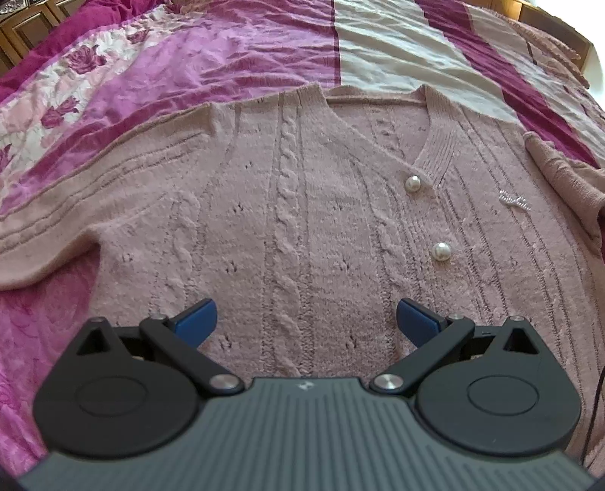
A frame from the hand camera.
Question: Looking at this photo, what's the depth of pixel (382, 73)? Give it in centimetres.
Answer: 37.3 cm.

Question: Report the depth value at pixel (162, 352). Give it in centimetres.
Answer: 7.0 cm.

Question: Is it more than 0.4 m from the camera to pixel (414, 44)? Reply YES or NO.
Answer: YES.

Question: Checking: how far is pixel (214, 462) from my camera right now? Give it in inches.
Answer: 1.4 in.

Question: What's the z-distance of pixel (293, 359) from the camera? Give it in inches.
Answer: 5.7 in.

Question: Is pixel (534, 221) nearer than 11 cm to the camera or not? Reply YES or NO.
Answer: NO.

